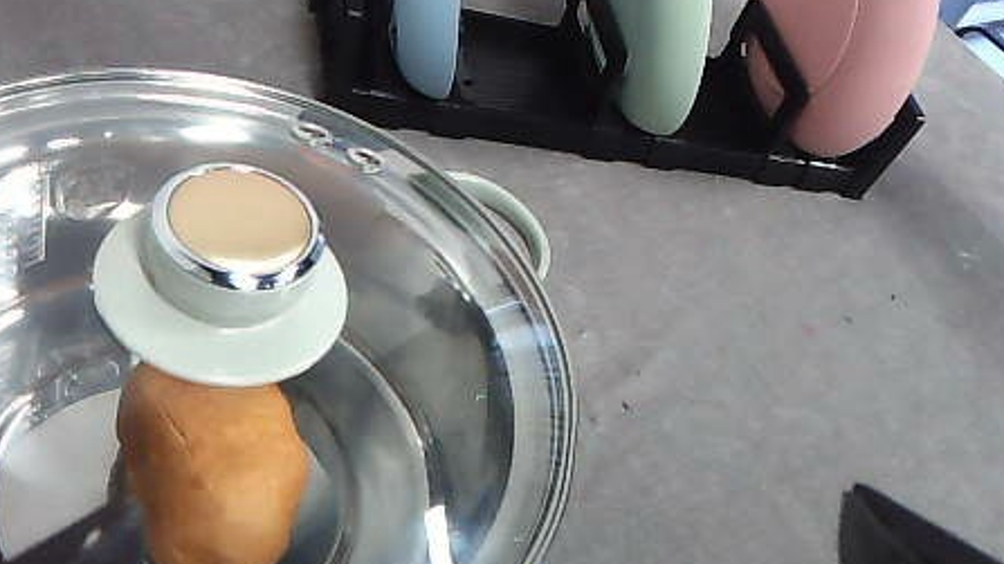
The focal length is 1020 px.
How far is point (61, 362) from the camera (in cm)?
40.7
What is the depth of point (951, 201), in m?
0.811
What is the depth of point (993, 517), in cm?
59.2
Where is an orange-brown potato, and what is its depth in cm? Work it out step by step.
Location: (207, 488)
Opposite edges: (123, 469), (301, 496)
Size in the image = √((301 − 123)² + (496 − 469)²) = 180 px
Physical size ≈ 6.1 cm
Depth = focal length × physical size ÷ size in the image = 1020 × 6.1 ÷ 180 = 34.6 cm
